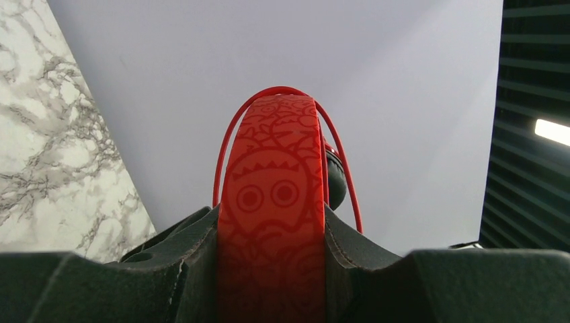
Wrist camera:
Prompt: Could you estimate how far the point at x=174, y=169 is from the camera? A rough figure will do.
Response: roughly 74 centimeters

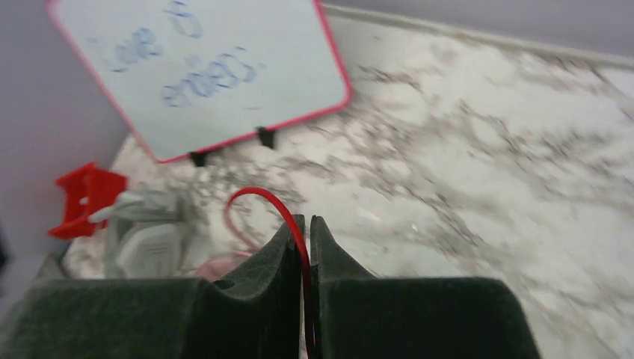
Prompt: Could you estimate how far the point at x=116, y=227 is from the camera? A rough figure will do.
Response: roughly 54 centimeters

